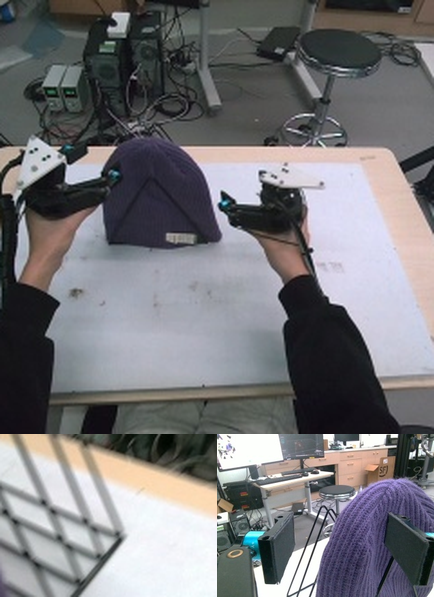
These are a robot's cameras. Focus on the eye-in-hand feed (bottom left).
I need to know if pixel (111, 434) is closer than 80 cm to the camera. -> no
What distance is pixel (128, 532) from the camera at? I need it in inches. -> 12.7 in
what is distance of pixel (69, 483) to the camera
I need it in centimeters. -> 37.5 cm
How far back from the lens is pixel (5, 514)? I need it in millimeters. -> 324 mm
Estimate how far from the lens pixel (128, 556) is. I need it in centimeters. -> 29.9 cm
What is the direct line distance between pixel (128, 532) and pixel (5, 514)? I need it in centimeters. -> 11.4 cm
